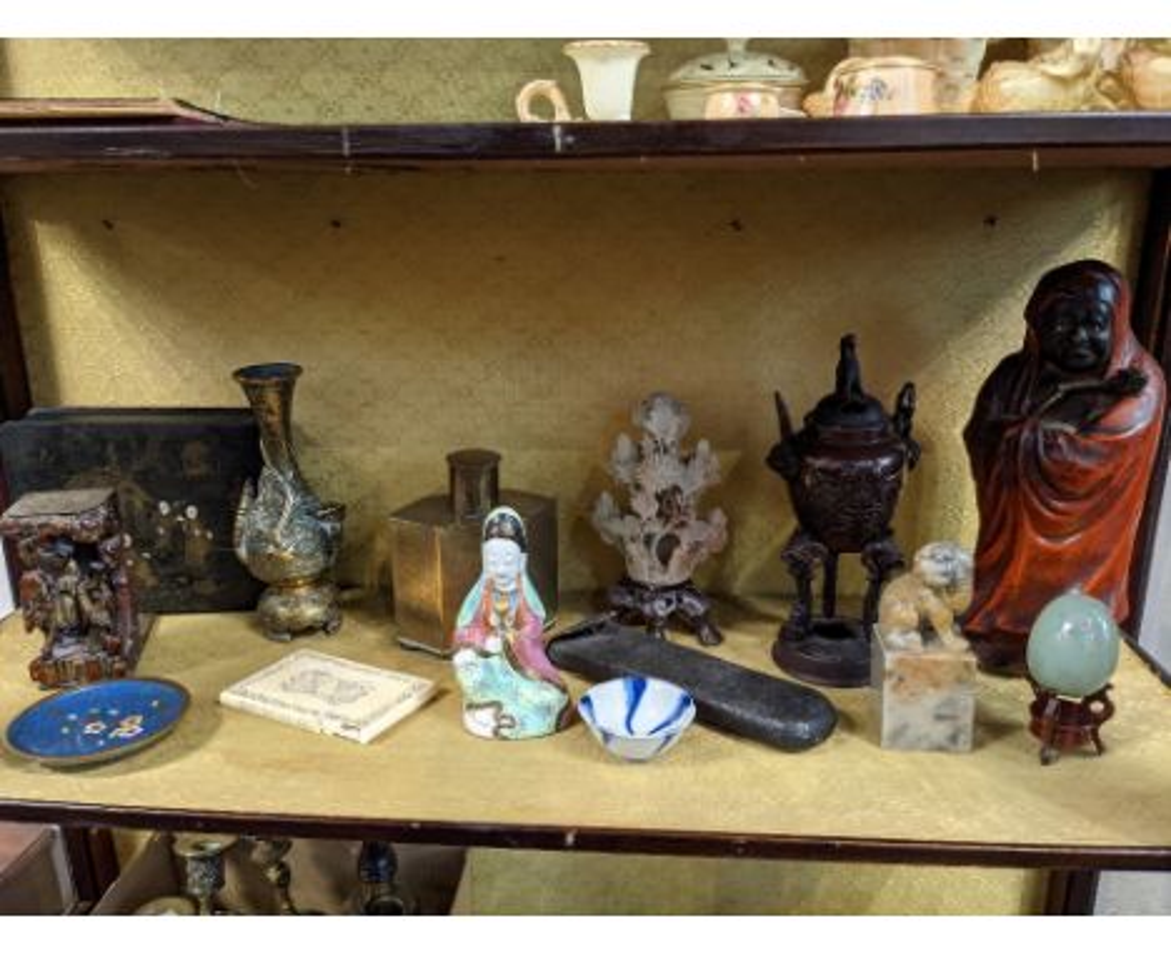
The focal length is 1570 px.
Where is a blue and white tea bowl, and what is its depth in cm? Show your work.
Pixel: (636, 717)
Endpoints: (579, 711), (694, 719)
Size in pixels = sqrt((694 - 579)**2 + (719 - 711)**2) = 115 px
Physical size ~ 6.6 cm
Depth = focal length * physical size / size in pixels = 1570 * 6.6 / 115 = 90.1 cm
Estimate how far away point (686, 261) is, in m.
1.014
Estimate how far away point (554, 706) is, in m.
0.905
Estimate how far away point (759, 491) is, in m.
1.061
